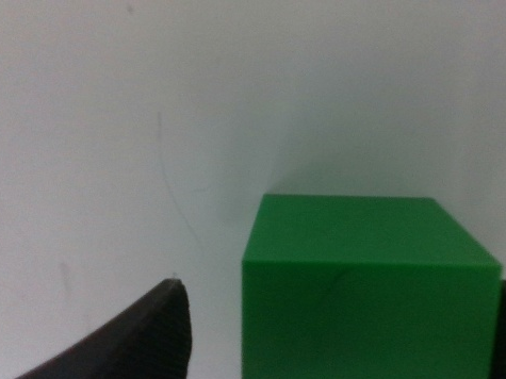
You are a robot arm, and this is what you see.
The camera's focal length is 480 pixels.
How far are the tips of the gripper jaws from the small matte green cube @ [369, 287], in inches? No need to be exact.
1 in.

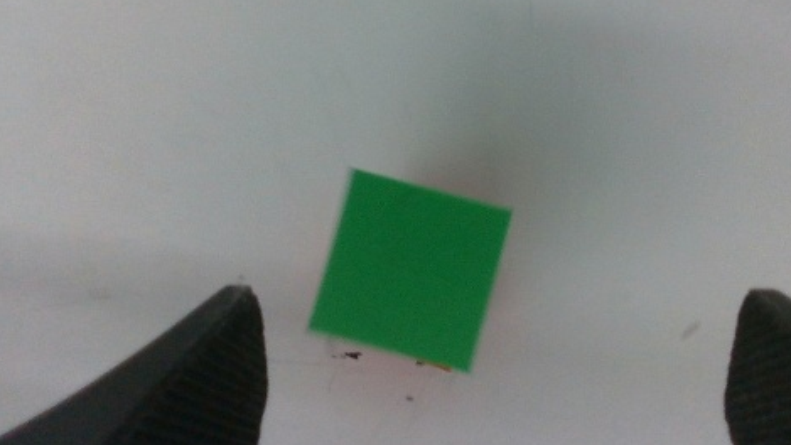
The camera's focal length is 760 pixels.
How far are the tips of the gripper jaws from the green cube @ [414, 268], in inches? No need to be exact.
3 in.

